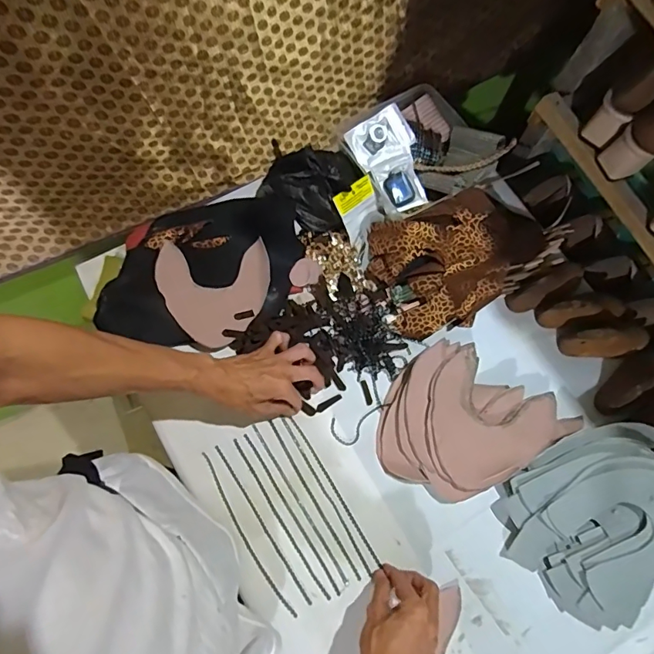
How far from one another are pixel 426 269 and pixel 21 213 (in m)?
0.630

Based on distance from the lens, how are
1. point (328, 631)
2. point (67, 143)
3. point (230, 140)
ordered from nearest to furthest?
point (328, 631), point (67, 143), point (230, 140)

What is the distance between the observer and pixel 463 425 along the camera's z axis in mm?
645

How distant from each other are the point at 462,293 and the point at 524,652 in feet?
1.548

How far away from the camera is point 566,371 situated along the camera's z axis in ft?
2.351

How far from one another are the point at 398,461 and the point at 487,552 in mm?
166

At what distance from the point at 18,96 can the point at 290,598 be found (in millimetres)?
703

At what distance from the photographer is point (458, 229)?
2.274ft

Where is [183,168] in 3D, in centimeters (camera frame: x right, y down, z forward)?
(-24.6, -27.2, 79.9)

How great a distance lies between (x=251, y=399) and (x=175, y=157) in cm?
45.0

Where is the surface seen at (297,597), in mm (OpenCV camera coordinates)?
(-38, 344, 592)

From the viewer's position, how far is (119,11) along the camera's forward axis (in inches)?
20.82

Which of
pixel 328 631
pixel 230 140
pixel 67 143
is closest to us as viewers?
pixel 328 631

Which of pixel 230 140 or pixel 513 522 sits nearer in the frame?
pixel 513 522

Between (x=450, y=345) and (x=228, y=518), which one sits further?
(x=450, y=345)

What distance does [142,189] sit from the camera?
795 mm

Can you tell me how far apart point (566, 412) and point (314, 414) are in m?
0.372

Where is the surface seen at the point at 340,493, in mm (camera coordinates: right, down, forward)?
(19, 230, 640)

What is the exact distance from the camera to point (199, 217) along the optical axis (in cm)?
73.2

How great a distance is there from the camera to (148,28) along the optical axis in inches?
22.15

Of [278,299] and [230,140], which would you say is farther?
[230,140]

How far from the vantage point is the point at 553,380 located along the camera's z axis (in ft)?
2.333

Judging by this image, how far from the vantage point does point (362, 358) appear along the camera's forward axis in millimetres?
696
